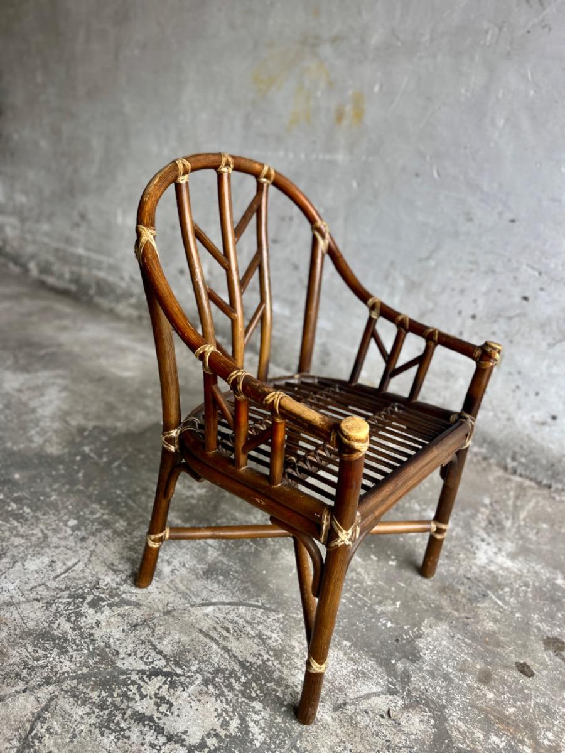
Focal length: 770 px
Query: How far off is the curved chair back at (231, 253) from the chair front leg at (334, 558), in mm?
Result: They're about 697 mm apart.
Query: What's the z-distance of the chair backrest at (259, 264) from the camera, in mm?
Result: Maybe 1757 mm.
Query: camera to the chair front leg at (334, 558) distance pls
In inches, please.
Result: Estimated at 51 in.
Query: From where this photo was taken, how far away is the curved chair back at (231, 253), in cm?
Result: It's roughly 164 cm from the lens.
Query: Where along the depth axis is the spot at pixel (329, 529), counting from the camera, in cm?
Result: Depth: 128 cm.
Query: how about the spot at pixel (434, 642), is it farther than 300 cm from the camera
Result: Nope.
